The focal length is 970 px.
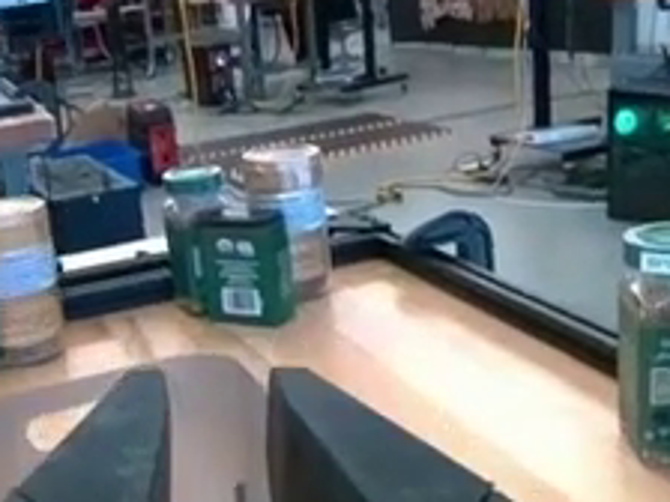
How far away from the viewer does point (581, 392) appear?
591mm

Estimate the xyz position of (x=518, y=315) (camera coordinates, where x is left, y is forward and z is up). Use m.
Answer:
(-0.118, 0.691, -0.043)

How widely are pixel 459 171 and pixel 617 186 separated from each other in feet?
2.227

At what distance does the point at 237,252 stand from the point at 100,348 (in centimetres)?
12.2

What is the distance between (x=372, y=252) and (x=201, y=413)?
42.6cm

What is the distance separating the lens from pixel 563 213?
3.993 meters

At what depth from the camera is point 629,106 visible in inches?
150.86

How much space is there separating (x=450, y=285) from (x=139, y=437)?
2.254 feet

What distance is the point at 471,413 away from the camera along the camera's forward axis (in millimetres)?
571

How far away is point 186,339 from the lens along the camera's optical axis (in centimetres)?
70.3

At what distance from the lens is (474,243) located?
2.699ft

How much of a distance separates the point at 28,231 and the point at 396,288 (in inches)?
11.45

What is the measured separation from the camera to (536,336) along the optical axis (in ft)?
2.199

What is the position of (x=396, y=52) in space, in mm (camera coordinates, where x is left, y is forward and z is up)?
(-332, 5986, 1179)

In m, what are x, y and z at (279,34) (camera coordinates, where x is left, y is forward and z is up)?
(0.335, 5.688, 1.253)

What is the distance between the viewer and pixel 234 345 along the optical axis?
686 millimetres

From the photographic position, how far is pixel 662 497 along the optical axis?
1.585ft
